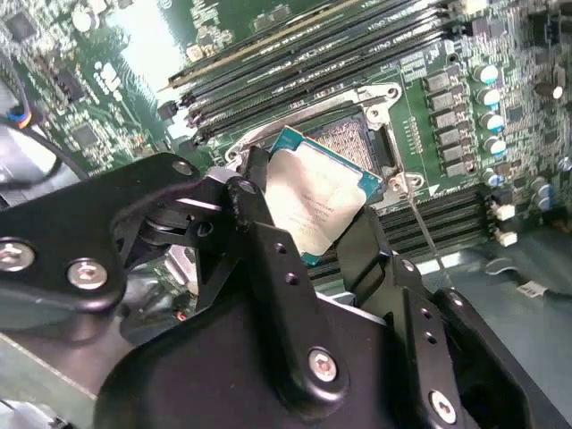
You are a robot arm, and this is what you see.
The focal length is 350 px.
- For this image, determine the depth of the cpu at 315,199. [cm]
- 14.4 cm
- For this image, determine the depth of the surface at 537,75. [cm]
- 17.9 cm
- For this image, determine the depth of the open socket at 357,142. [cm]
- 19.8 cm
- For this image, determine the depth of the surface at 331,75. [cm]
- 18.1 cm
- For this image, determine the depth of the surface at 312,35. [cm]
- 17.2 cm
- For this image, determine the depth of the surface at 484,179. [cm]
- 20.8 cm
